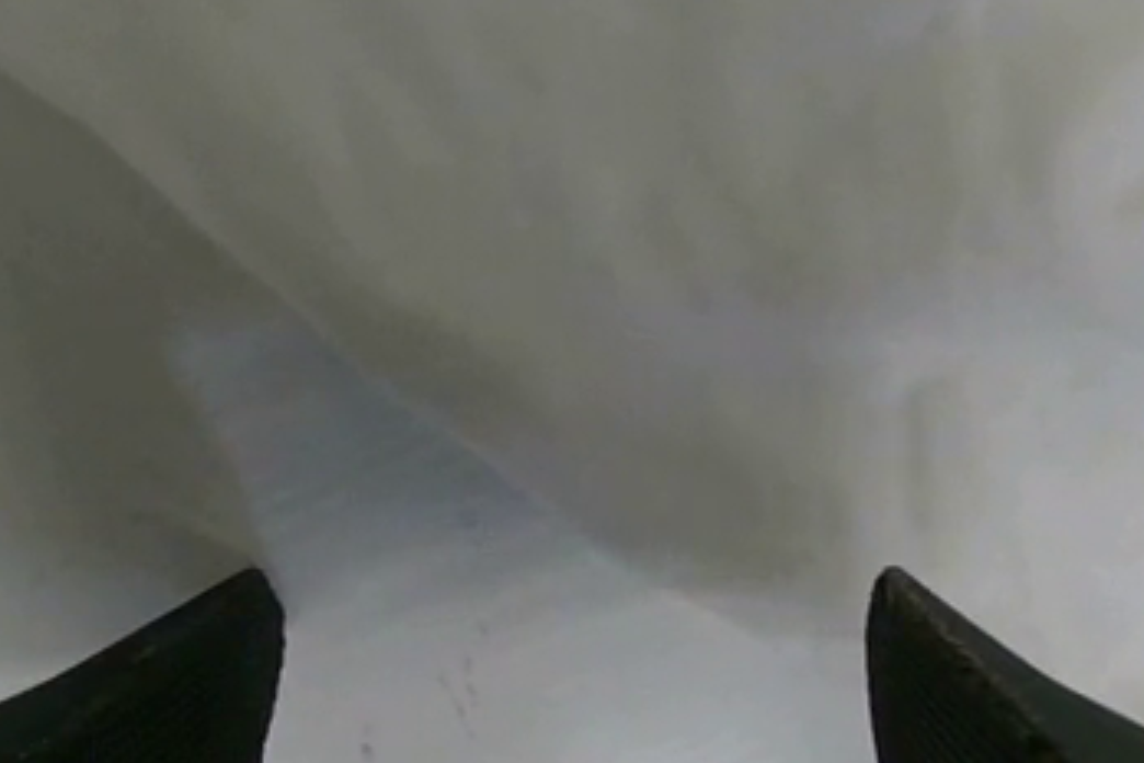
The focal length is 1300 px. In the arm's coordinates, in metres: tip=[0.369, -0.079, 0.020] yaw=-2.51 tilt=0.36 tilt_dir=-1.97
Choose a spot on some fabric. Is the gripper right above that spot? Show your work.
Fabric: at (1020, 120)
Going straight down, the gripper lands at: (543, 538)
Offset right in the picture ≈ 0.052 m
Offset up in the picture ≈ 0.049 m
Picture right, in the arm's axes = (cos(yaw), sin(yaw)) = (cos(-2.51), sin(-2.51)) = (-0.807, -0.590)
Picture up, in the arm's axes = (-sin(yaw), cos(yaw)) = (0.590, -0.807)
Move = offset right × picture right + offset up × picture up = 0.052 × (-0.807, -0.590) + 0.049 × (0.590, -0.807) = (-0.013, -0.070) m
Target = tip + move = (0.369, -0.079) + (-0.013, -0.070) = (0.356, -0.149) m
Length of the move = √((-0.013)² + (-0.070)²) = 0.071 m
Lined up (within 0.02 m)? 0.071 ≥ 0.02, so no
